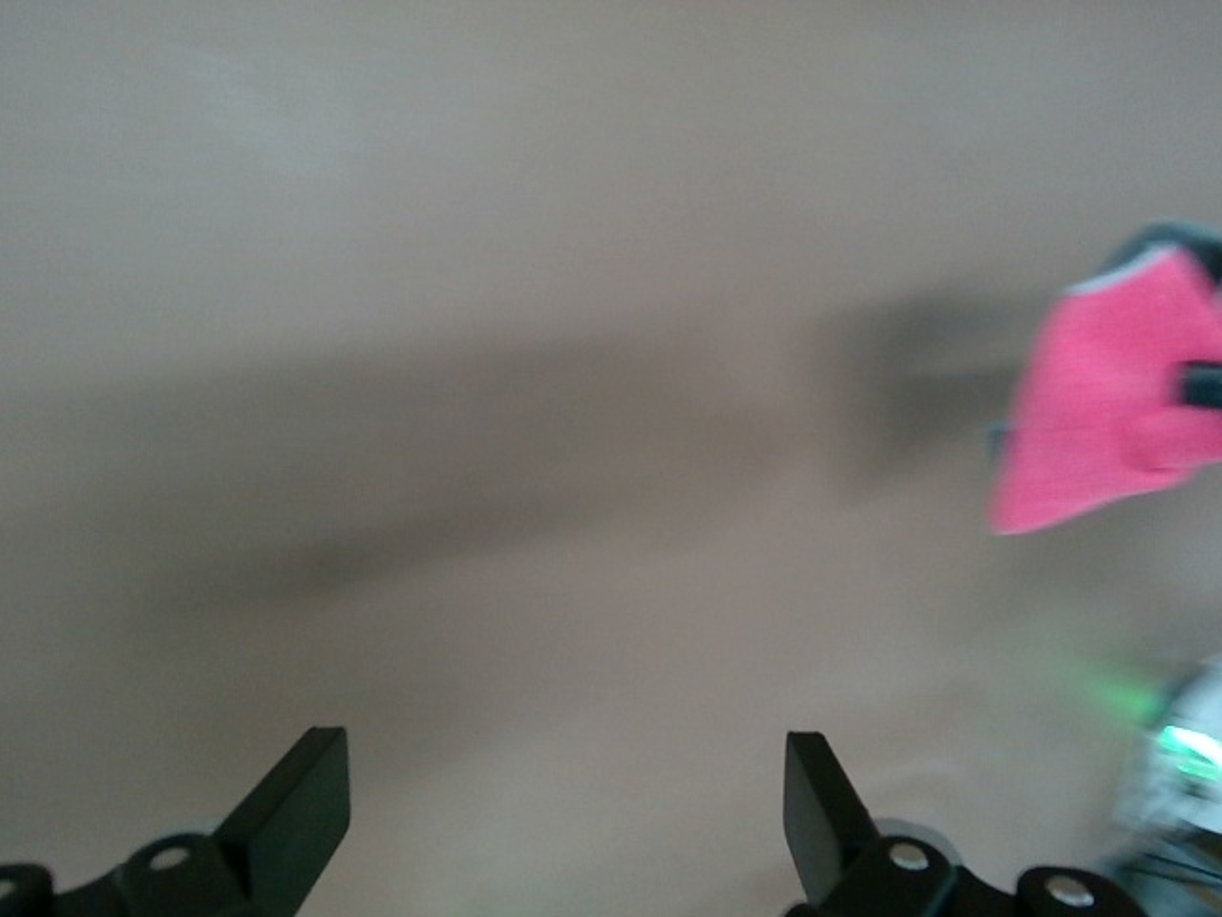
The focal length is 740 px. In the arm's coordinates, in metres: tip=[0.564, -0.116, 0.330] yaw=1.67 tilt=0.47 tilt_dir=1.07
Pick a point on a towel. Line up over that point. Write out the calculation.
Towel: pixel (1119, 409)
Spot straight below the gripper: (387, 401)
Offset right in the picture ≈ 0.307 m
Offset up in the picture ≈ 0.018 m
Picture right, in the arm's axes = (cos(yaw), sin(yaw)) = (cos(1.67), sin(1.67)) = (-0.099, 0.995)
Picture up, in the arm's axes = (-sin(yaw), cos(yaw)) = (-0.995, -0.099)
Move = offset right × picture right + offset up × picture up = 0.307 × (-0.099, 0.995) + 0.018 × (-0.995, -0.099) = (-0.048, 0.304) m
Goal = tip + move = (0.564, -0.116) + (-0.048, 0.304) = (0.516, 0.188) m
Distance to move = √((-0.048)² + 0.304²) = 0.308 m
Lined up to begin with (within 0.02 m)? 0.308 ≥ 0.02, so no
